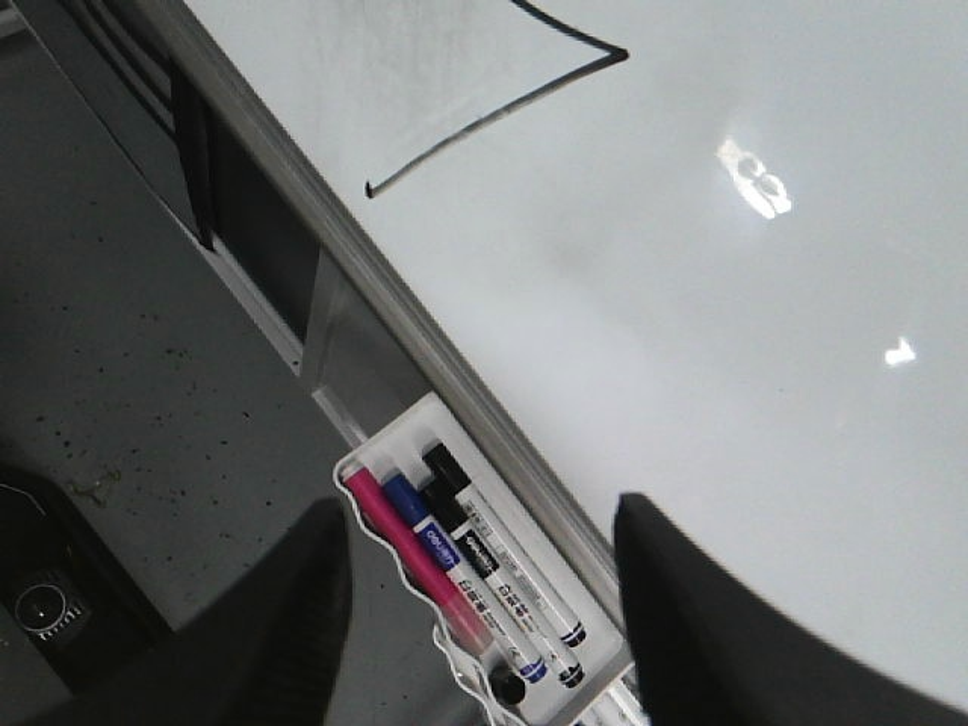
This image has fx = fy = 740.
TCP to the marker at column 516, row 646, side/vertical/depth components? 1.8 centimeters to the right, 24.1 centimeters down and 24.2 centimeters forward
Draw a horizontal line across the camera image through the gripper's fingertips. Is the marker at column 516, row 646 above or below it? below
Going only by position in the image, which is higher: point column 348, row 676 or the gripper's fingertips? the gripper's fingertips
